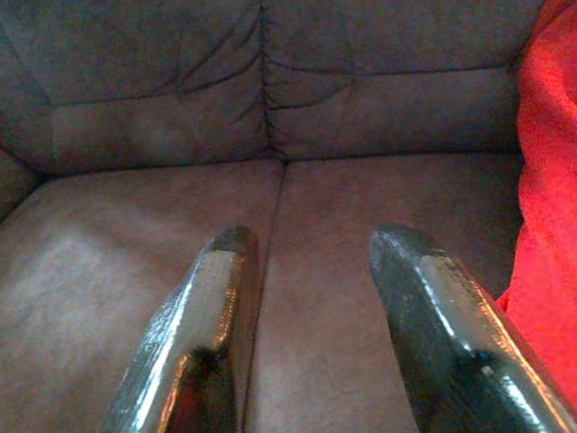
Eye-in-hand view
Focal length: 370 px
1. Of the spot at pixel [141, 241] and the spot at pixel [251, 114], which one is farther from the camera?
the spot at pixel [251, 114]
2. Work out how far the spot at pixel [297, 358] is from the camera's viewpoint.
approx. 355mm
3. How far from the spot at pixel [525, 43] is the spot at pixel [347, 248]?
approx. 363mm
